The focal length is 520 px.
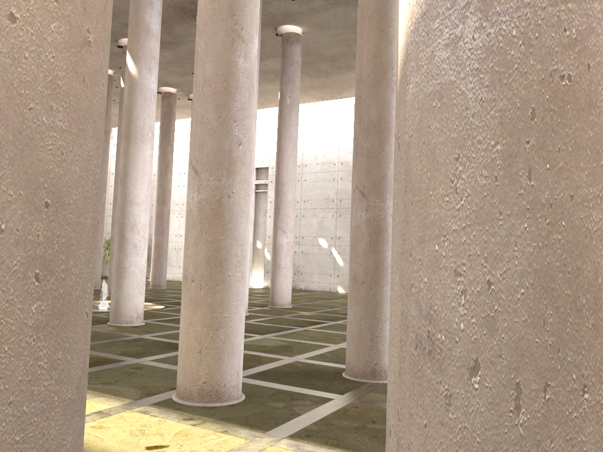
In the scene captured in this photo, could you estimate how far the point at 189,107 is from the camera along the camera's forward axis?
1216 inches

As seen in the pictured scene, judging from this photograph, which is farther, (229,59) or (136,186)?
(136,186)

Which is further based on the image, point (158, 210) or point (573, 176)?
point (158, 210)

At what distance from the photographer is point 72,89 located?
1.94m

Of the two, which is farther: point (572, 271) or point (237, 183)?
point (237, 183)

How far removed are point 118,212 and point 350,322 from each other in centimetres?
738

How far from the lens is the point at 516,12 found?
1.57m

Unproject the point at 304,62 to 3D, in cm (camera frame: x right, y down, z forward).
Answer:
(12, -726, 2311)

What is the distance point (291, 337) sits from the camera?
11.7m

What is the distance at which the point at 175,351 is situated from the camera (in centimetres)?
943

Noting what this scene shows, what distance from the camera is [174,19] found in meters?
19.5

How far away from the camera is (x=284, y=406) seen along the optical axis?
619cm

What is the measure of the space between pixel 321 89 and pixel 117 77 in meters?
10.3

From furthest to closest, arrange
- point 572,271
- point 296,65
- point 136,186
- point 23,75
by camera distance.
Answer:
point 296,65 > point 136,186 > point 23,75 > point 572,271

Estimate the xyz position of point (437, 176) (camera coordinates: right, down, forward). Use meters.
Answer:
(0.43, -0.16, 1.66)

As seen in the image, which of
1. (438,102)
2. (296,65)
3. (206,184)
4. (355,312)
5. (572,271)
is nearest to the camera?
(572,271)

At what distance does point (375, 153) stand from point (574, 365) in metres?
6.56

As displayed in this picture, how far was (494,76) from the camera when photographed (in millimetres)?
1573

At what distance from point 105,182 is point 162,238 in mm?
4080

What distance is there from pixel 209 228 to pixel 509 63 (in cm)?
499

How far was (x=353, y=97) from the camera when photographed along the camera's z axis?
29696 mm

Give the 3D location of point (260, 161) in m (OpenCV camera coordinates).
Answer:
(-2.53, -3.98, 32.25)

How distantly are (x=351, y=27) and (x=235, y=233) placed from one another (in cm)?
1541
